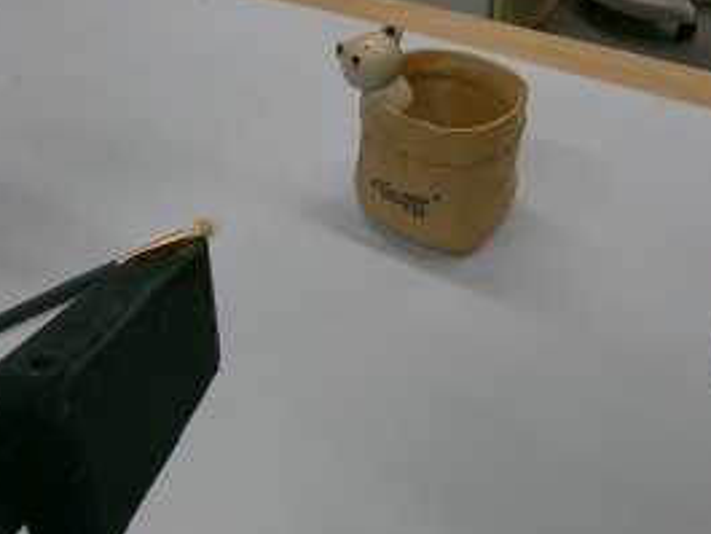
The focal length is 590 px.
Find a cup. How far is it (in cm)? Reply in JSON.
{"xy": [441, 156], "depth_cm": 25.4}
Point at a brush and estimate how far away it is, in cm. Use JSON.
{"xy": [22, 307], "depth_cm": 27.2}
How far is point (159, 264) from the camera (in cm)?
8.0
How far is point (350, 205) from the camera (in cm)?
32.6
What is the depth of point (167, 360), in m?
0.076
